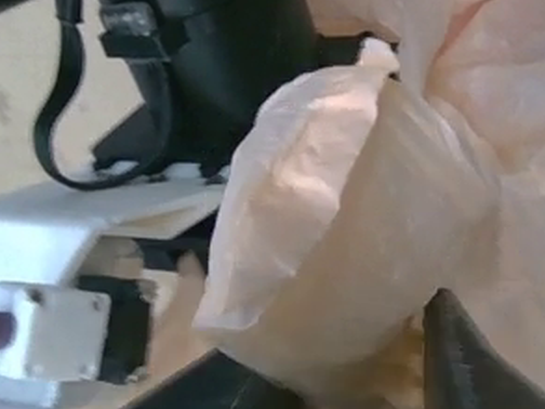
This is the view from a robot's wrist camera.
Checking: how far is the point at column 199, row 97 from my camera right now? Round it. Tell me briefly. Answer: 22 centimeters from the camera.
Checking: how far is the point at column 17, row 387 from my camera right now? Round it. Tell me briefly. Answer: 18 centimeters from the camera.
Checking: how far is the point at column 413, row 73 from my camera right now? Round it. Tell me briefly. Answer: 27 centimeters from the camera.
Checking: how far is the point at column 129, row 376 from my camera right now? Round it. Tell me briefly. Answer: 19 centimeters from the camera.
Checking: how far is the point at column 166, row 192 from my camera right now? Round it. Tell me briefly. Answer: 21 centimeters from the camera.
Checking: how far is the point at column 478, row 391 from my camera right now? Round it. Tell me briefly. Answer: 9 centimeters from the camera.
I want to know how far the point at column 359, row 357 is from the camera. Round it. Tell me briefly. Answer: It's about 12 centimeters away.
